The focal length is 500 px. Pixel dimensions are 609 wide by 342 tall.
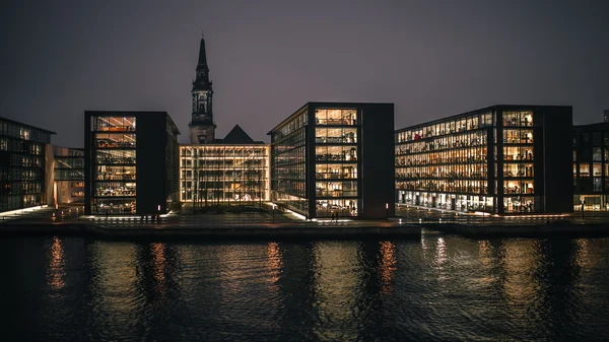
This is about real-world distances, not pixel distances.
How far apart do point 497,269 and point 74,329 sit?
34.1 m

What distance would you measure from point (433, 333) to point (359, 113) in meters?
46.6

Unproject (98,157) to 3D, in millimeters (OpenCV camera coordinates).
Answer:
(-31669, -2033, 76562)

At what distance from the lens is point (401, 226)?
6122cm

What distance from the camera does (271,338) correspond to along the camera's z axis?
28031 mm

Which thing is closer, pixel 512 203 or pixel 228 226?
pixel 228 226

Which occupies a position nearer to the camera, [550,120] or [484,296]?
[484,296]

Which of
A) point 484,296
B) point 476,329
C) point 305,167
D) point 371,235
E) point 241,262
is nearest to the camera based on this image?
point 476,329

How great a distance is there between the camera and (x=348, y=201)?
72125 mm

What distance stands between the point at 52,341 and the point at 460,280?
29.4 metres

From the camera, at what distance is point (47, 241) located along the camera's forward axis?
58.8 meters

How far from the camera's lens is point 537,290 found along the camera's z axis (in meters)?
37.5

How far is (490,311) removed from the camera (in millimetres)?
32625

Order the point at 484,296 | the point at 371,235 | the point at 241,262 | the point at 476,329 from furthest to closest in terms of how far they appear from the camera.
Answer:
the point at 371,235 → the point at 241,262 → the point at 484,296 → the point at 476,329

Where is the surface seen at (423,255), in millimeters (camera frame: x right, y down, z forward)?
(12001, 8477, 50000)

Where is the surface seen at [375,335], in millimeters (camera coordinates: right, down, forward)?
(4064, 9472, 28625)

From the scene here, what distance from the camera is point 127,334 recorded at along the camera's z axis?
28.6m

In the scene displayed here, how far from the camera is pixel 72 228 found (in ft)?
209

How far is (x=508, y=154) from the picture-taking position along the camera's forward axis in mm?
79625

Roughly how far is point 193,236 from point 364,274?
25652 millimetres

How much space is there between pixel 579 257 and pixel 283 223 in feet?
114

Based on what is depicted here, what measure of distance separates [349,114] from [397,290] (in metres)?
38.6
